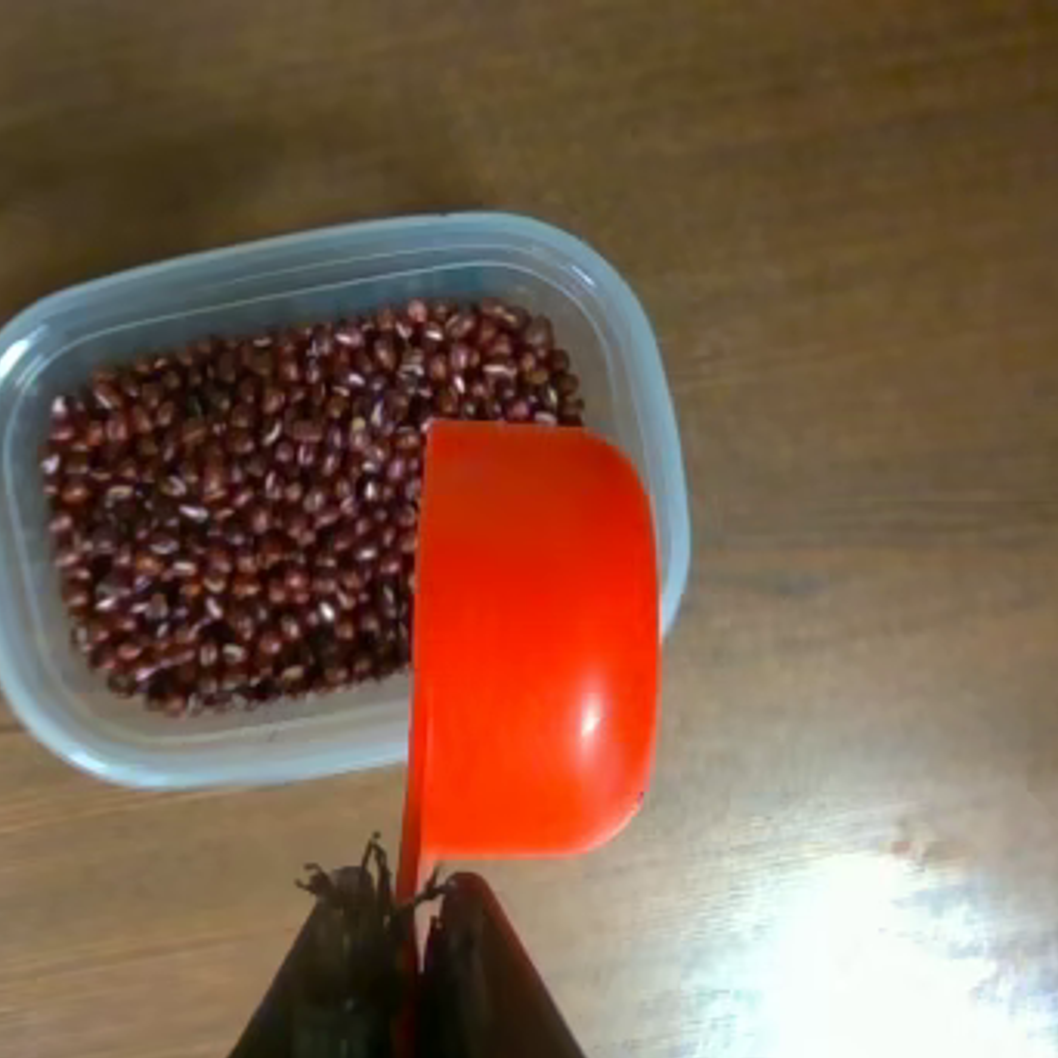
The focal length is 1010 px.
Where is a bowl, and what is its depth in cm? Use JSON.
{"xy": [332, 273], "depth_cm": 22.7}
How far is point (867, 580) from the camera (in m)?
0.302
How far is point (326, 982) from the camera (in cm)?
7.0
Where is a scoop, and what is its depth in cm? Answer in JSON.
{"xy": [539, 576], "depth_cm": 10.9}
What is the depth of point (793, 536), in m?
0.301
